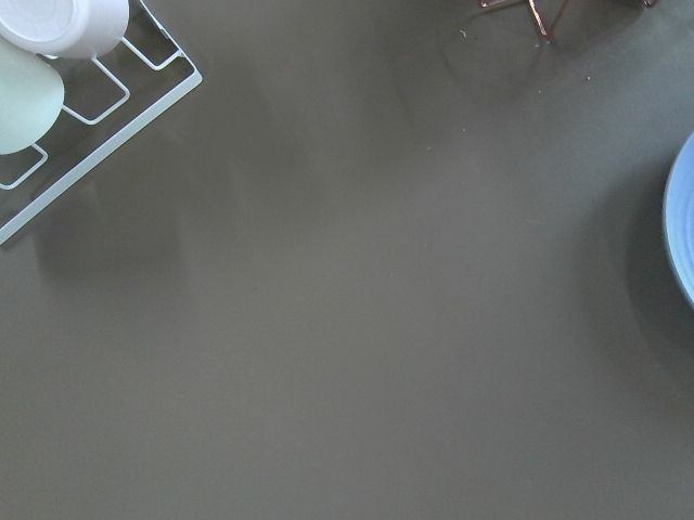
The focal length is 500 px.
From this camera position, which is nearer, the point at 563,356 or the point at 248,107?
the point at 563,356

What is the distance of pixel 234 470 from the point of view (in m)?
0.374

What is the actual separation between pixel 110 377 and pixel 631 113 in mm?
460

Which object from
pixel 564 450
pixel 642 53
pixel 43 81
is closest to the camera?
pixel 43 81

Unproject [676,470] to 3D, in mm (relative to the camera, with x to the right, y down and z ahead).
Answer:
(229, 145, 349)

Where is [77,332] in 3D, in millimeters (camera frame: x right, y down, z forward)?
(-216, 55, 403)

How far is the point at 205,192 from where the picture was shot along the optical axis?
0.415m

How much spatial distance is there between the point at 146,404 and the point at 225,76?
0.910ft

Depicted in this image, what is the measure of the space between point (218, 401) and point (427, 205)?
8.72 inches

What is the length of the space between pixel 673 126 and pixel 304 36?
0.308m

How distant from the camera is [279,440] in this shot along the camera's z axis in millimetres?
375

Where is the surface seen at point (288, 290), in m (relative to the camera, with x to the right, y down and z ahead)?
(-0.046, 0.022, 0.395)

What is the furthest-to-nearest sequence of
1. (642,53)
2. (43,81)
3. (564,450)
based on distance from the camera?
(642,53) → (564,450) → (43,81)

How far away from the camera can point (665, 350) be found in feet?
1.195

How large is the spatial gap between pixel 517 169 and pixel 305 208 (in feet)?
0.560

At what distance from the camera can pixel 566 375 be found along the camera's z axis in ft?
1.203

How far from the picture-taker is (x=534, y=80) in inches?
16.11

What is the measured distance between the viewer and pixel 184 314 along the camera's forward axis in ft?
1.306

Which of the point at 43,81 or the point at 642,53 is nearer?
the point at 43,81

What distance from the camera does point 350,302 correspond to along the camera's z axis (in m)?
0.389

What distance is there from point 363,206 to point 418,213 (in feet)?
0.142

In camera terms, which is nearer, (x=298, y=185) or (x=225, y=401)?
(x=225, y=401)

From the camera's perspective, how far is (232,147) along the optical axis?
1.379 feet
